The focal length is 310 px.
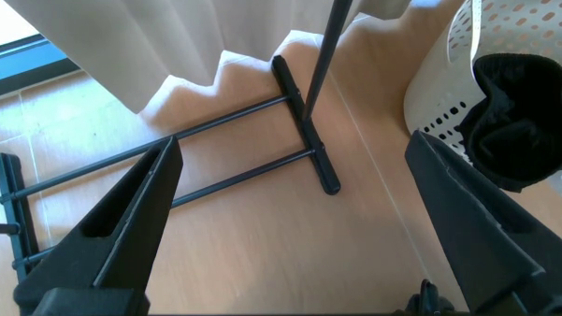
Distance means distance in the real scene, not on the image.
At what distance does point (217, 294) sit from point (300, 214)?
28.2 centimetres

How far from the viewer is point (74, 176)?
2.537 ft

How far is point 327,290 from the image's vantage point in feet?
2.448

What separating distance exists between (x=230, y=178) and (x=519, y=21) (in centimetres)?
81.2

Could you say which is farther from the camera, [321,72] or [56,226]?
[56,226]

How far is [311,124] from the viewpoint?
82.9cm

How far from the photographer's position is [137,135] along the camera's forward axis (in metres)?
0.819

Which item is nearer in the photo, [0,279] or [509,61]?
[509,61]

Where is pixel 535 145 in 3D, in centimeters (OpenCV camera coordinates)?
(40.9, -2.0, 49.5)

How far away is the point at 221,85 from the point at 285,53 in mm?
218

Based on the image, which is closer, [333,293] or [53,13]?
[53,13]

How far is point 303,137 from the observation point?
0.839m

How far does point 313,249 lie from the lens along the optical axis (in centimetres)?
77.0

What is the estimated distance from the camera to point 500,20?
0.750m

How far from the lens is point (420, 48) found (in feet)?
3.082

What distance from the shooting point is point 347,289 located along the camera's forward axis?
74.8 cm

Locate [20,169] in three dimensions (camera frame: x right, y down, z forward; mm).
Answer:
(-695, 31, 782)

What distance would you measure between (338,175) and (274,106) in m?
0.264

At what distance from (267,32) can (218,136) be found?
0.302 metres

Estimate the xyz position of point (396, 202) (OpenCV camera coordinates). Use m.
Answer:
(0.303, 0.117, 0.811)

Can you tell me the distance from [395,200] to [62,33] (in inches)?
31.65
